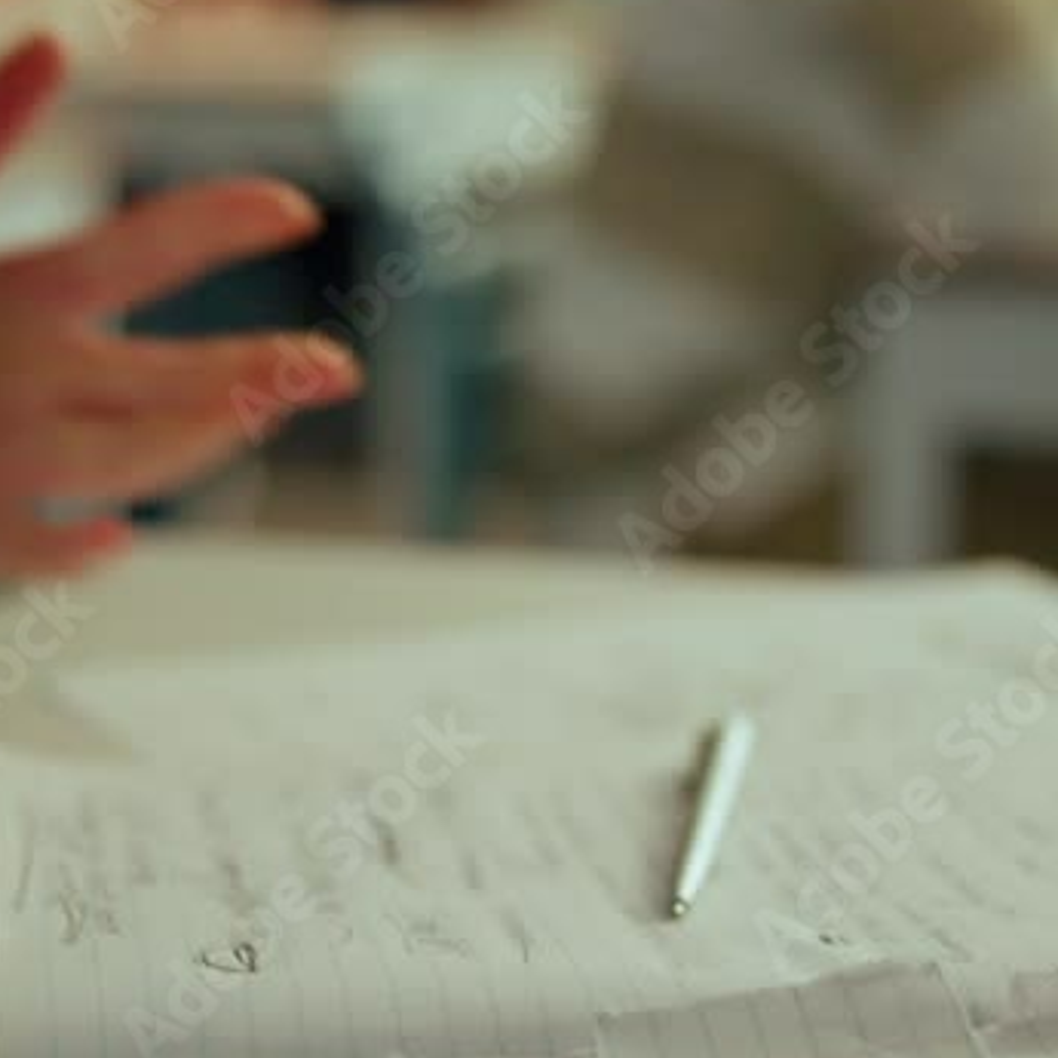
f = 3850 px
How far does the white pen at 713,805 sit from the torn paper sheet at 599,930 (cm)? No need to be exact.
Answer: 7
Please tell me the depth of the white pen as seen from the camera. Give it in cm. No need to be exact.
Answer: 74
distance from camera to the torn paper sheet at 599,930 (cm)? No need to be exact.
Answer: 68
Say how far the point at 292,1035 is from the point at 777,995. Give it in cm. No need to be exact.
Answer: 8
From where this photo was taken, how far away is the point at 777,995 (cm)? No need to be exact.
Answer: 65
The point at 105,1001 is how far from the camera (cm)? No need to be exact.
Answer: 65
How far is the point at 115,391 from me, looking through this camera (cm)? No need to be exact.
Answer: 80
